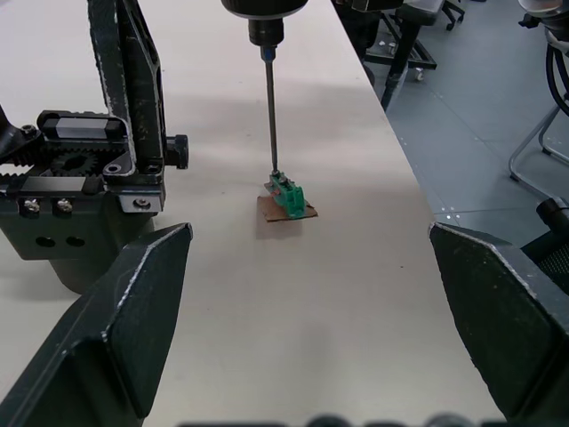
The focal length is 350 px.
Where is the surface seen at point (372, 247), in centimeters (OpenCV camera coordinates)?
(5.0, 2.1, 19.9)

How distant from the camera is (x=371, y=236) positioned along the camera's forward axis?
0.673ft

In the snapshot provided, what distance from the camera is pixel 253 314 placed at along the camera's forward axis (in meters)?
0.164

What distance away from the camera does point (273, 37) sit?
15.2 centimetres

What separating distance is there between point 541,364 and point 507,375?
0.034ft

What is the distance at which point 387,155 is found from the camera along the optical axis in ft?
0.873

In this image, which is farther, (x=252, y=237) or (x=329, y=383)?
(x=252, y=237)

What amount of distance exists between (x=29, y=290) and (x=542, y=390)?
0.625 ft

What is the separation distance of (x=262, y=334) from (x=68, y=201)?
0.312 feet

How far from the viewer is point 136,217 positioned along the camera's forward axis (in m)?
0.138

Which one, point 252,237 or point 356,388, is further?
point 252,237

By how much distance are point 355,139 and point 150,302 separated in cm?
23.5

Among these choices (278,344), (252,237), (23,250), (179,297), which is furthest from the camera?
(252,237)

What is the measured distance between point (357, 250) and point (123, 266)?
0.486 feet

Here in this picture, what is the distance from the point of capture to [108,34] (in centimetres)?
9.7

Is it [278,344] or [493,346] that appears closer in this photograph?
[493,346]

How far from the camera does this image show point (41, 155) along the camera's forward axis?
0.448 ft

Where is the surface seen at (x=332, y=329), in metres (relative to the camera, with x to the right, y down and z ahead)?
(0.022, 0.055, 0.163)

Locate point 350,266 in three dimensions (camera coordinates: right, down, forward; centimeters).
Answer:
(3.6, 3.0, 18.8)

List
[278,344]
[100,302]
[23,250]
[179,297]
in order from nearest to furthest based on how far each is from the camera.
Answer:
[100,302] < [179,297] < [23,250] < [278,344]

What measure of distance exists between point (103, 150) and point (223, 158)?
0.106 metres

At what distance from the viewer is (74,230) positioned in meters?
0.119

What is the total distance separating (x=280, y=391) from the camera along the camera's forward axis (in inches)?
5.57
